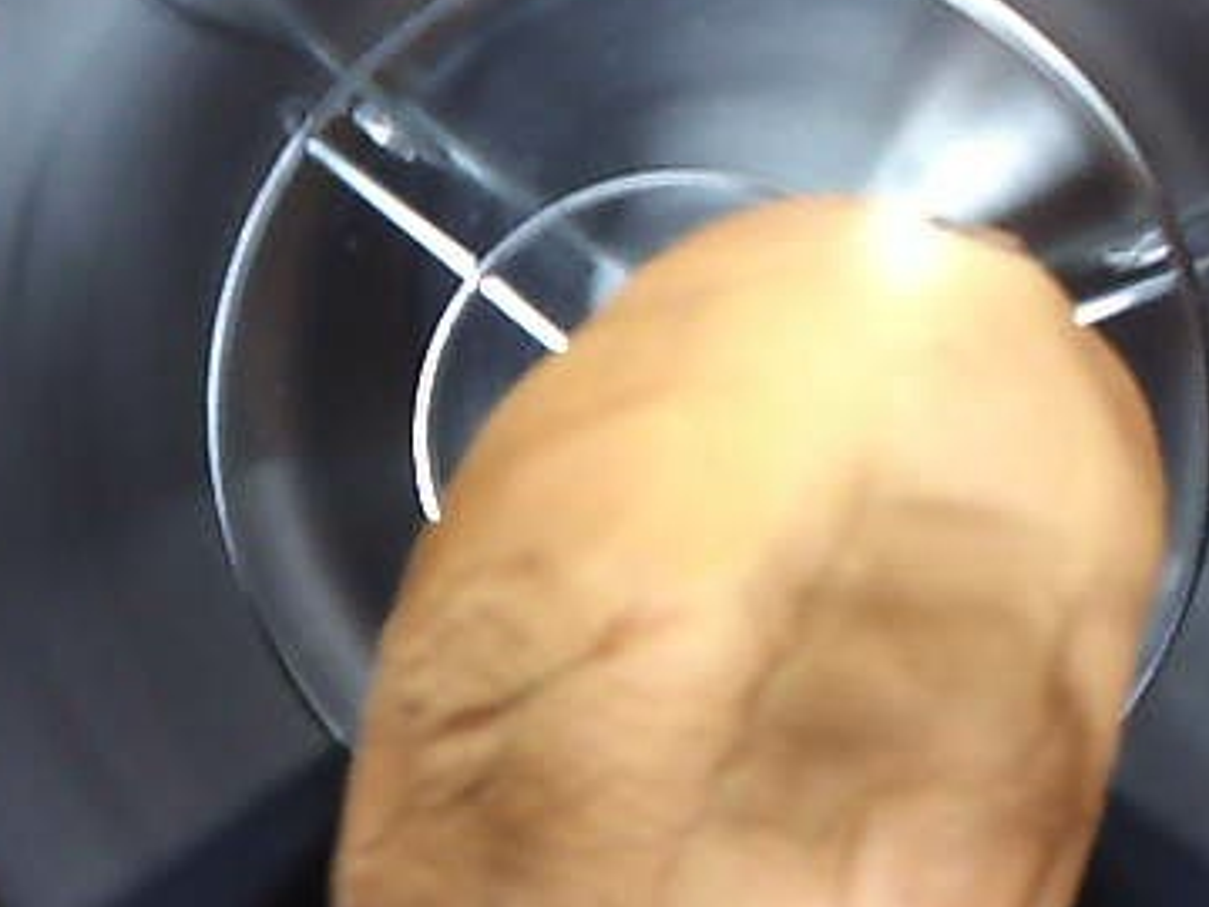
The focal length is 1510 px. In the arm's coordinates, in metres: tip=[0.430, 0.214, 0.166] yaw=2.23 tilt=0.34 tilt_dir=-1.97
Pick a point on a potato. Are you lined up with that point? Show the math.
Potato: at (737, 767)
Going straight down, the gripper lands at: (690, 789)
Offset right in the image ~ 0.009 m
Offset up in the image ~ 0.015 m
Image right, in the arm's axes = (cos(yaw), sin(yaw)) = (cos(2.23), sin(2.23)) = (-0.612, 0.790)
Image up, in the arm's axes = (-sin(yaw), cos(yaw)) = (-0.790, -0.612)
Move = offset right * image right + offset up * image up = 0.009 * (-0.612, 0.790) + 0.015 * (-0.790, -0.612) = (-0.017, -0.002) m
New position = tip + move = (0.430, 0.214) + (-0.017, -0.002) = (0.413, 0.212) m
Length of the move = sqrt((-0.017)**2 + (-0.002)**2) = 0.017 m
Lined up (within 0.02 m)? 0.017 < 0.02, so yes
